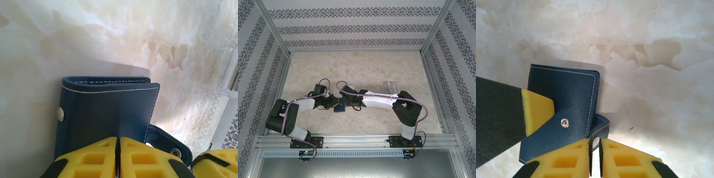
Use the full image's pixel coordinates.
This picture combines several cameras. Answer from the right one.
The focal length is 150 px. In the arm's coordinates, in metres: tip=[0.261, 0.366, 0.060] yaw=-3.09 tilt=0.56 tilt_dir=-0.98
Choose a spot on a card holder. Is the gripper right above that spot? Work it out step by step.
Card holder: pixel (565, 99)
Spot straight below the gripper: (609, 129)
Error right in the picture ≈ -0.042 m
Error up in the picture ≈ 0.027 m
Picture right, in the arm's axes = (cos(yaw), sin(yaw)) = (cos(-3.09), sin(-3.09)) = (-0.999, -0.052)
Picture up, in the arm's axes = (-sin(yaw), cos(yaw)) = (0.052, -0.999)
Move = error right * picture right + error up * picture up = -0.042 * (-0.999, -0.052) + 0.027 * (0.052, -0.999) = (0.043, -0.025) m
Goal = tip + move = (0.261, 0.366) + (0.043, -0.025) = (0.304, 0.341) m
Length of the move = sqrt(0.043^2 + (-0.025)^2) = 0.050 m
Lined up (within 0.02 m)? 0.050 >= 0.02, so no
